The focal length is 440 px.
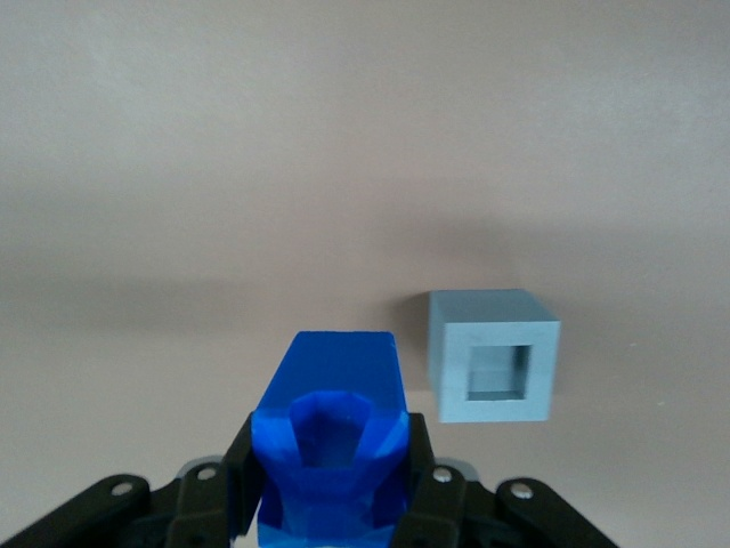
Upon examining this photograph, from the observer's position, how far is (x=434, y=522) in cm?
8.2

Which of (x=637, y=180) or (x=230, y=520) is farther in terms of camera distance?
(x=637, y=180)

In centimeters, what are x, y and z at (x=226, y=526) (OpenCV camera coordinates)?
(-2.9, 5.1, 8.8)

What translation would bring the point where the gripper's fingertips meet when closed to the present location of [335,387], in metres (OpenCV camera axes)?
(-0.002, -0.016, -0.010)

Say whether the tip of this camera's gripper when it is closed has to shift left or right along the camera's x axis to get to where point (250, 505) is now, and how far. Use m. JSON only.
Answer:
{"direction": "left", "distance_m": 0.024}

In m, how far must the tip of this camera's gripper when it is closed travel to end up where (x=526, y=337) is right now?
0.230

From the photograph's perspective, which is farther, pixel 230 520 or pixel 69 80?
pixel 69 80

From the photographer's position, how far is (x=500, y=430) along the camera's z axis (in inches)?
18.19

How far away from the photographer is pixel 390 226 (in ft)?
1.304

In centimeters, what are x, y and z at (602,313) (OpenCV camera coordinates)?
(22.7, 3.8, 42.6)

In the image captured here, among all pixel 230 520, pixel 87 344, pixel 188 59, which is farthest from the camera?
pixel 87 344

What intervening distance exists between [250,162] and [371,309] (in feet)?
0.564

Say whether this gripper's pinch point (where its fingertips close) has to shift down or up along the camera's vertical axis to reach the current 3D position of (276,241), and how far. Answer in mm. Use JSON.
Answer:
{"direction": "up", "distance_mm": 83}

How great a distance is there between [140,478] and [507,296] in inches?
13.53

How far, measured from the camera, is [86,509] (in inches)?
3.67

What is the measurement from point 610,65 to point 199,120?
13.69 inches

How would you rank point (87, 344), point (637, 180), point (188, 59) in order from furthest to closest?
point (87, 344) → point (637, 180) → point (188, 59)

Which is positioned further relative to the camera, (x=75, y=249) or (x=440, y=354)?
(x=75, y=249)

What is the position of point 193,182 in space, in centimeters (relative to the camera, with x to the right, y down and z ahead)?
(-15.4, -8.1, 38.2)

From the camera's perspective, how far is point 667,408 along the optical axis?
45.8cm

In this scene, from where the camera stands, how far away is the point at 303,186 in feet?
1.264

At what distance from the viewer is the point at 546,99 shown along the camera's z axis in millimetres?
370

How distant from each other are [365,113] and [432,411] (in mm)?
297

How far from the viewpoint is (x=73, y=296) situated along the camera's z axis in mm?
409

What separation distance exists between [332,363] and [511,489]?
3.23 inches

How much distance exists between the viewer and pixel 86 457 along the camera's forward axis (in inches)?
18.05

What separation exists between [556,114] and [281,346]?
32.5cm
